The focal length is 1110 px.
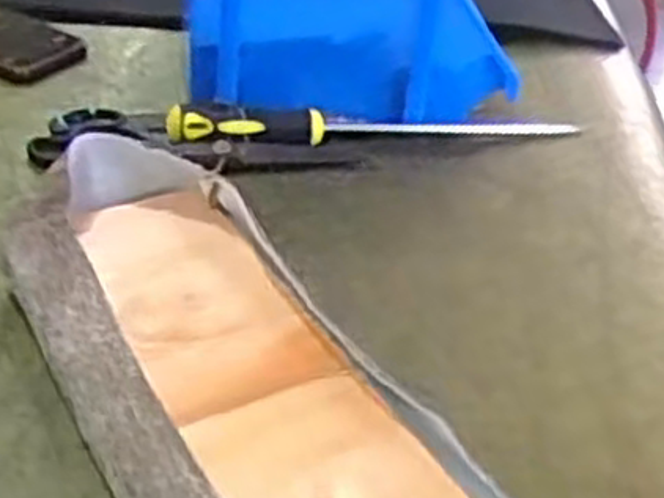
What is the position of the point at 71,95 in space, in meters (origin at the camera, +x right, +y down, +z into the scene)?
(-0.184, -0.109, 0.784)

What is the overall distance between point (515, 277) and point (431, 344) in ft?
0.297

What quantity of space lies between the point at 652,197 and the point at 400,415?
1.115 feet

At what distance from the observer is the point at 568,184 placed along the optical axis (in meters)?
0.771

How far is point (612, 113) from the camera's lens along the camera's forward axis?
34.06 inches

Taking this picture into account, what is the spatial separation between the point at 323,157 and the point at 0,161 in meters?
0.212

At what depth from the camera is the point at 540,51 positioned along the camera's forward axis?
915 millimetres

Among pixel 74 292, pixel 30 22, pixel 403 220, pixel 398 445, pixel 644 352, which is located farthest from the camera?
pixel 30 22

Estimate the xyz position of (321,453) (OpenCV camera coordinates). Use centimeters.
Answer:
(-0.5, 9.1, 49.1)

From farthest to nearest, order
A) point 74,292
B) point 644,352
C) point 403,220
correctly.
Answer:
point 403,220 → point 644,352 → point 74,292

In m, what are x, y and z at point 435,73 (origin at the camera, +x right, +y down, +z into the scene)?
(0.072, -0.124, 0.789)

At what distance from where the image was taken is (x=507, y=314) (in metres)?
0.650

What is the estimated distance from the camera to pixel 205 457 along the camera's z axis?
0.479 metres

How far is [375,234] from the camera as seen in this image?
0.700 meters

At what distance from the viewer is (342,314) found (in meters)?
0.630

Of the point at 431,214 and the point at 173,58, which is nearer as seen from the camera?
the point at 431,214

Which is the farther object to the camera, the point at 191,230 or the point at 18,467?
the point at 191,230

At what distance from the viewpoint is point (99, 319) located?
54.3 cm

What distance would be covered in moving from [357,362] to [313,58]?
0.975 ft

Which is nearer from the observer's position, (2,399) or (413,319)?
(2,399)

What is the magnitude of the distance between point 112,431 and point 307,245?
0.220 m

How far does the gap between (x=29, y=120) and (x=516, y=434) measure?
1.295 ft

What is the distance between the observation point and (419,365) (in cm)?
60.5
